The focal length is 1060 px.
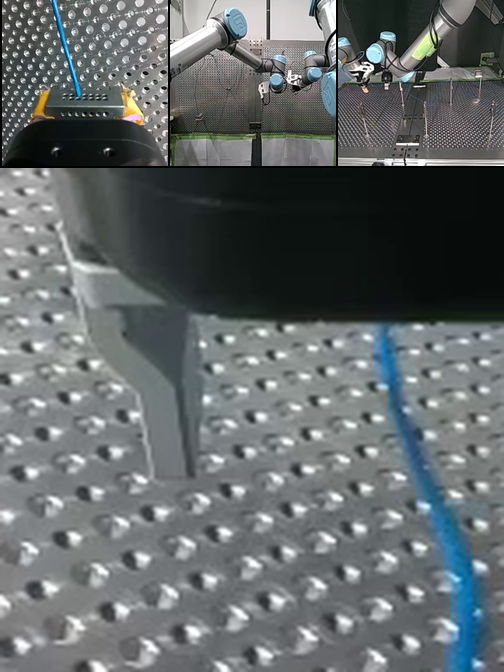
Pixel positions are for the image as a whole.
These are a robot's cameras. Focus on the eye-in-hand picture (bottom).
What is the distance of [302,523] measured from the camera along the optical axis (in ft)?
1.094

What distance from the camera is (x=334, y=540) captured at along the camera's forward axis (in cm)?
33.1

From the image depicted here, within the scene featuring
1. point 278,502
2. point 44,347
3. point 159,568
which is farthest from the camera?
point 44,347

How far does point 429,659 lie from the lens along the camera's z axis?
30.1 cm

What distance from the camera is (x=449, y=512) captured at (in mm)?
352

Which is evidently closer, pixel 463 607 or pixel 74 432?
pixel 463 607

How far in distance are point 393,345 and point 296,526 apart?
12.2 cm

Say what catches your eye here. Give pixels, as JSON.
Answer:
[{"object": "cable", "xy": [453, 537]}]

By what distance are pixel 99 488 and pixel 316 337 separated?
0.417ft

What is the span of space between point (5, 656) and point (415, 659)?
0.111 meters

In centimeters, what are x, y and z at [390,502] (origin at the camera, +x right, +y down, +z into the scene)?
(4.6, 2.7, 35.0)

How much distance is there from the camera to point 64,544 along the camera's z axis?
0.310 metres

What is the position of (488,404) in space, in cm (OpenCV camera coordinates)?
(9.1, -0.6, 40.7)

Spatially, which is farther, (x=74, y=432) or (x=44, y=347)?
(x=44, y=347)

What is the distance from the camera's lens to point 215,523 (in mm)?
325

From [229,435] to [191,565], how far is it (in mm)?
63

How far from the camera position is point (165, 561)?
0.309 m

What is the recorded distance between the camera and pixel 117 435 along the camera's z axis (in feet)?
1.140
